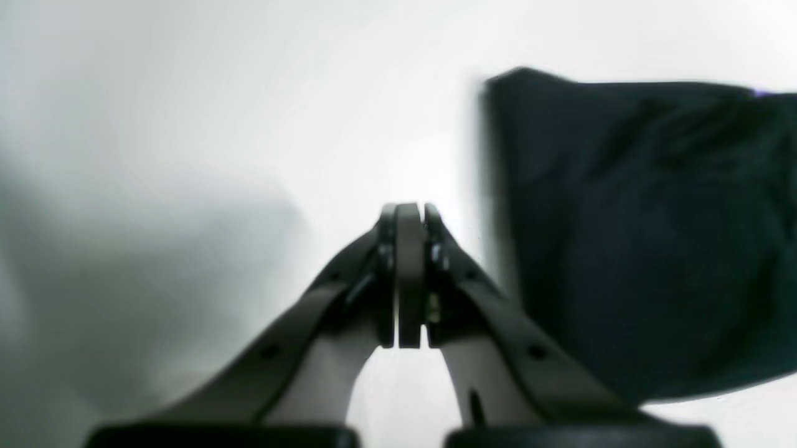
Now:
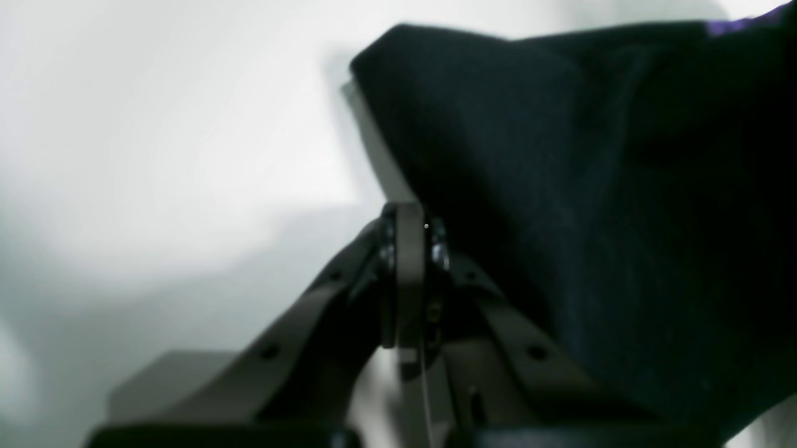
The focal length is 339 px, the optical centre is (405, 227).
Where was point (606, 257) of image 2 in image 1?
[678, 230]
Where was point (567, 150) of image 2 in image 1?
[659, 159]
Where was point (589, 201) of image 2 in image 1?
[670, 193]
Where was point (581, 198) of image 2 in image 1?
[665, 190]
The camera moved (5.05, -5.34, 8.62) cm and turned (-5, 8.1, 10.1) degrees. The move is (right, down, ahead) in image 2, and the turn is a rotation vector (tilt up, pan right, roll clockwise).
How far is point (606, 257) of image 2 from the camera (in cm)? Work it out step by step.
Same point in image 1: (678, 230)
Lens distortion: small
Corrected for the turn = (678, 230) rotated by (5, -8.1, -10.1) degrees = (603, 162)
Parallax in y = 162 − 257 = -95 px
Pixels from centre = 162 − 227 = -65 px
Depth = (focal length × move down − pixels from centre × move ahead) ÷ parallax = (339 × (-5.34) − (-65) × 8.62) ÷ (-95) = (-1810.26 − (-560.3)) ÷ (-95) = -1249.96 ÷ (-95) = 13.2 cm
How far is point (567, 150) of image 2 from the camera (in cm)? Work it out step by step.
Same point in image 1: (659, 159)
Lens distortion: small
Corrected for the turn = (659, 159) rotated by (5, -8.1, -10.1) degrees = (580, 98)
Parallax in y = 98 − 150 = -52 px
Pixels from centre = 98 − 227 = -129 px
Depth = (focal length × move down − pixels from centre × move ahead) ÷ parallax = (339 × (-5.34) − (-129) × 8.62) ÷ (-52) = (-1810.26 − (-1111.98)) ÷ (-52) = -698.28 ÷ (-52) = 13.4 cm
